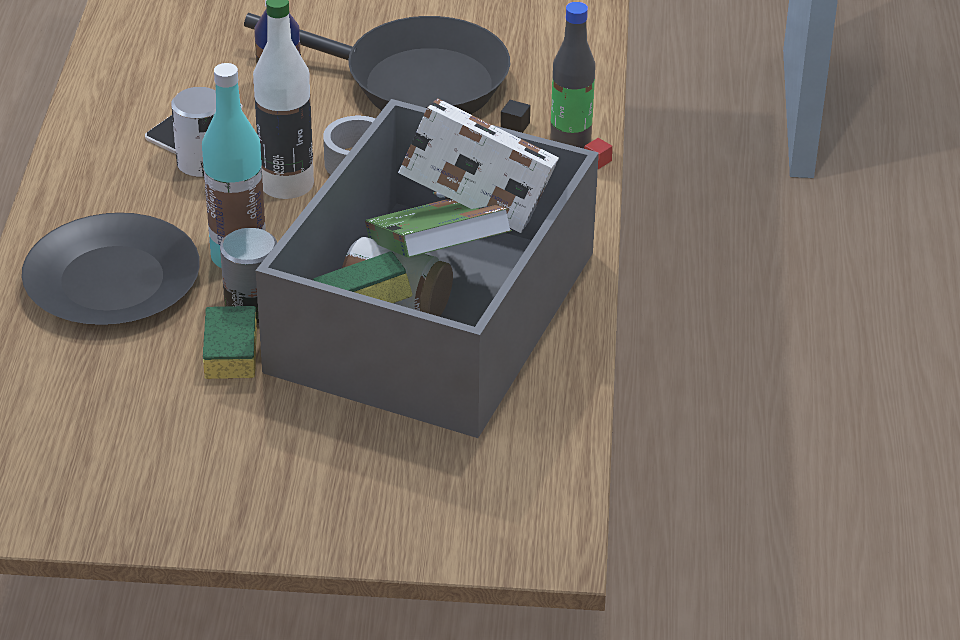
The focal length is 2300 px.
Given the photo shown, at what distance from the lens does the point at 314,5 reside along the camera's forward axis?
11.812 ft

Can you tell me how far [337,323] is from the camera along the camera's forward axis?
2836 mm

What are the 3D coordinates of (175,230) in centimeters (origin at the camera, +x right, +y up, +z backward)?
(-41.4, 12.2, -313.3)

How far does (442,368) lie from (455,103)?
2.293 ft

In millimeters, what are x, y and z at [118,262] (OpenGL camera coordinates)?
(-487, 78, -3107)

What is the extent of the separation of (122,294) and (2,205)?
1506mm

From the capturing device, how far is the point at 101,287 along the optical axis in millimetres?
3066

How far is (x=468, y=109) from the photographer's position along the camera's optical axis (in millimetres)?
3359

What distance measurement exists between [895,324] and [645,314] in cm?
46.0

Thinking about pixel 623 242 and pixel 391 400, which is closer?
pixel 391 400

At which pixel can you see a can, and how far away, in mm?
(192, 127), 3198 mm

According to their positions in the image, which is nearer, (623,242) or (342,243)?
(342,243)

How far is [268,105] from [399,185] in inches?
8.46

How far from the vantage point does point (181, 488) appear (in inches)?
109.72

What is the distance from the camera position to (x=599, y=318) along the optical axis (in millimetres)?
3037

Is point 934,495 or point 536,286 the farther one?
point 934,495

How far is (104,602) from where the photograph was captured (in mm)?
3697

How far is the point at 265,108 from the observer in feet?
10.274
